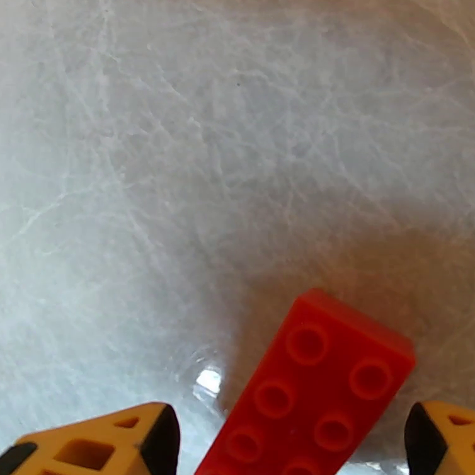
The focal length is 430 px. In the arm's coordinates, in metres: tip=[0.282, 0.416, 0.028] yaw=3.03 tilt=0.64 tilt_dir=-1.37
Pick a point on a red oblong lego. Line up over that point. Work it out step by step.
Red oblong lego: pixel (309, 405)
Spot straight below the gripper: (291, 413)
Offset right in the picture ≈ 0.004 m
Offset up in the picture ≈ 0.002 m
Picture right, in the arm's axes = (cos(yaw), sin(yaw)) = (cos(3.03), sin(3.03)) = (-0.994, 0.111)
Picture up, in the arm's axes = (-sin(yaw), cos(yaw)) = (-0.111, -0.994)
Move = offset right × picture right + offset up × picture up = 0.004 × (-0.994, 0.111) + 0.002 × (-0.111, -0.994) = (-0.004, -0.002) m
New position = tip + move = (0.282, 0.416) + (-0.004, -0.002) = (0.278, 0.414) m
Length of the move = √((-0.004)² + (-0.002)²) = 0.004 m
Lined up before the move (within 0.02 m)? 0.004 < 0.02, so yes
